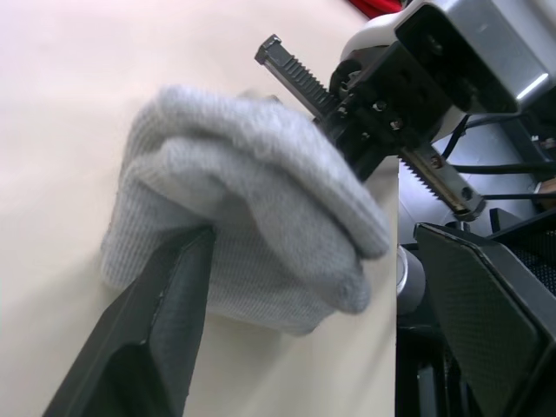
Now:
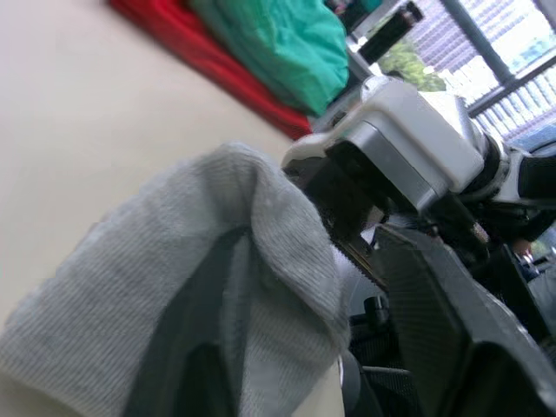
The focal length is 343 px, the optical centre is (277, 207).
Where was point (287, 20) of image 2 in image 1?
out of view
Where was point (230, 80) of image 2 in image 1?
out of view
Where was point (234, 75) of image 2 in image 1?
out of view
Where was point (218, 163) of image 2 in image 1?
moved
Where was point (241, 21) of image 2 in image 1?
out of view
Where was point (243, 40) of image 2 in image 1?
out of view
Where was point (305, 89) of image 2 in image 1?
out of view
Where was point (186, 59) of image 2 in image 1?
out of view
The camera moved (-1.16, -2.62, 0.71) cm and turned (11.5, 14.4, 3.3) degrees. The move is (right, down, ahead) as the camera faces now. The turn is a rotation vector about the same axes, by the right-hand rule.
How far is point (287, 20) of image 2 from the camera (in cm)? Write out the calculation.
Same point in image 1: out of view, so can't triangulate
Estimated depth ≈ 32.1 cm
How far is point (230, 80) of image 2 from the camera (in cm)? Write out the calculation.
Same point in image 1: out of view, so can't triangulate
Estimated depth ≈ 29.3 cm
